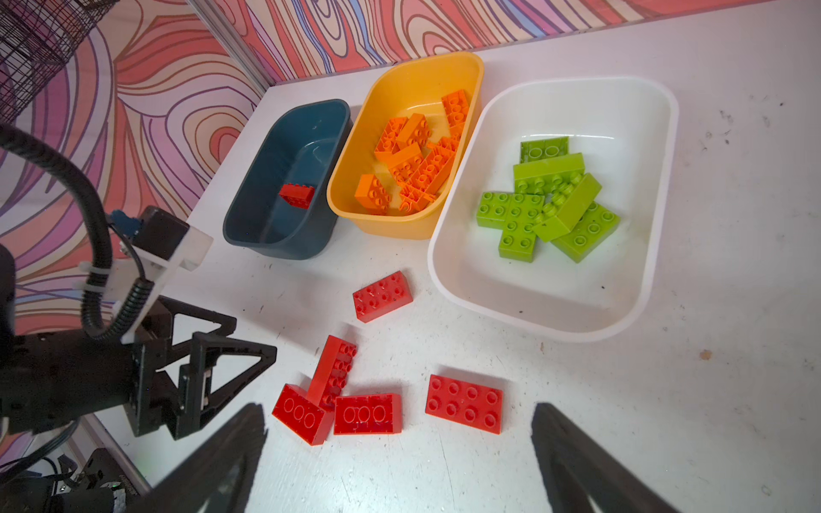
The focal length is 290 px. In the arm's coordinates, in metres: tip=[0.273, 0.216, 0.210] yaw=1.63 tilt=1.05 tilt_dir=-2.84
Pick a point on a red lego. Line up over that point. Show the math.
Red lego: pixel (466, 403)
Spot straight below the gripper: (475, 427)
Gap right in the image ≈ -0.006 m
Gap up in the image ≈ 0.017 m
Image right, in the arm's axes = (cos(yaw), sin(yaw)) = (cos(1.63), sin(1.63)) = (-0.059, 0.998)
Image up, in the arm's axes = (-sin(yaw), cos(yaw)) = (-0.998, -0.059)
Move = gap right × image right + gap up × image up = -0.006 × (-0.059, 0.998) + 0.017 × (-0.998, -0.059) = (-0.017, -0.007) m
New position = tip + move = (0.273, 0.216) + (-0.017, -0.007) = (0.256, 0.209) m
Length of the move = √((-0.017)² + (-0.007)²) = 0.018 m
Lined up before the move (within 0.02 m)? 0.018 < 0.02, so yes
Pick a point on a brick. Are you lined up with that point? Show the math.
Brick: pixel (386, 294)
Spot straight below the gripper: (475, 427)
Gap right in the image ≈ -0.079 m
Gap up in the image ≈ 0.122 m
Image right, in the arm's axes = (cos(yaw), sin(yaw)) = (cos(1.63), sin(1.63)) = (-0.059, 0.998)
Image up, in the arm's axes = (-sin(yaw), cos(yaw)) = (-0.998, -0.059)
Move = gap right × image right + gap up × image up = -0.079 × (-0.059, 0.998) + 0.122 × (-0.998, -0.059) = (-0.117, -0.086) m
New position = tip + move = (0.273, 0.216) + (-0.117, -0.086) = (0.156, 0.130) m
Length of the move = √((-0.117)² + (-0.086)²) = 0.145 m
Lined up (within 0.02 m)? 0.145 ≥ 0.02, so no
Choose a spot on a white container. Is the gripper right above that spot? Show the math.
White container: pixel (560, 298)
Spot straight below the gripper: (475, 427)
Gap right in the image ≈ 0.090 m
Gap up in the image ≈ 0.097 m
Image right, in the arm's axes = (cos(yaw), sin(yaw)) = (cos(1.63), sin(1.63)) = (-0.059, 0.998)
Image up, in the arm's axes = (-sin(yaw), cos(yaw)) = (-0.998, -0.059)
Move = gap right × image right + gap up × image up = 0.090 × (-0.059, 0.998) + 0.097 × (-0.998, -0.059) = (-0.102, 0.084) m
New position = tip + move = (0.273, 0.216) + (-0.102, 0.084) = (0.171, 0.300) m
Length of the move = √((-0.102)² + 0.084²) = 0.132 m
Lined up (within 0.02 m)? 0.132 ≥ 0.02, so no
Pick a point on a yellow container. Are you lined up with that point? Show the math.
Yellow container: pixel (411, 88)
Spot straight below the gripper: (475, 427)
Gap right in the image ≈ -0.028 m
Gap up in the image ≈ 0.420 m
Image right, in the arm's axes = (cos(yaw), sin(yaw)) = (cos(1.63), sin(1.63)) = (-0.059, 0.998)
Image up, in the arm's axes = (-sin(yaw), cos(yaw)) = (-0.998, -0.059)
Move = gap right × image right + gap up × image up = -0.028 × (-0.059, 0.998) + 0.420 × (-0.998, -0.059) = (-0.418, -0.053) m
New position = tip + move = (0.273, 0.216) + (-0.418, -0.053) = (-0.145, 0.163) m
Length of the move = √((-0.418)² + (-0.053)²) = 0.421 m
Lined up (within 0.02 m)? 0.421 ≥ 0.02, so no
